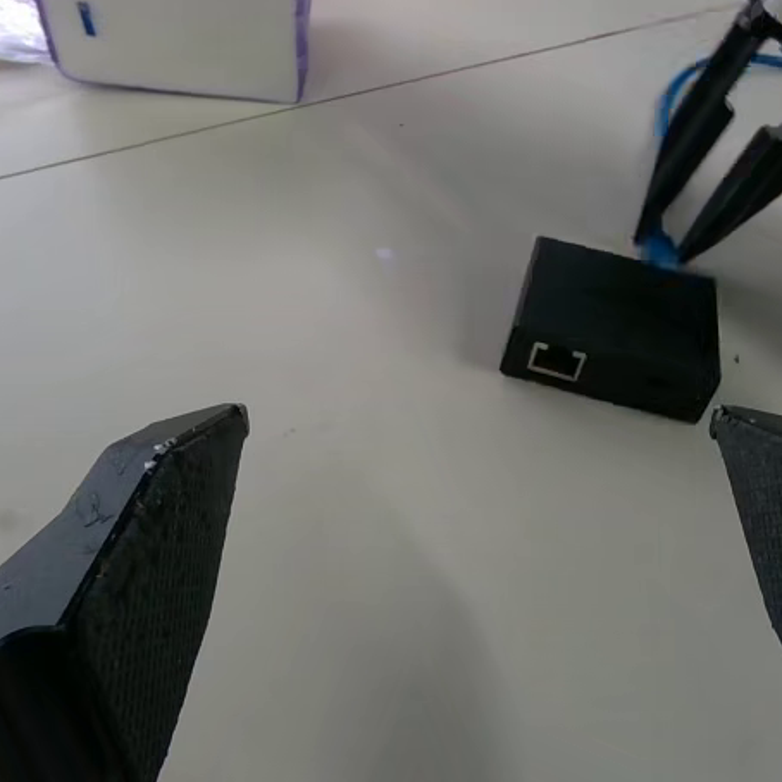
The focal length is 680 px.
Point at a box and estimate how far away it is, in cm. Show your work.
Location: (614, 329)
Edge pixels: (519, 305), (718, 355)
Span in pixels = √((718 - 519)² + (355 - 305)²) = 205 px
Actual span ≈ 5.4 cm
Depth = focal length · actual span / span in pixels = 680 · 5.4 / 205 = 17.9 cm
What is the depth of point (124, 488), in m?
0.069
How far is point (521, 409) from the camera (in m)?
0.174
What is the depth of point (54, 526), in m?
0.065
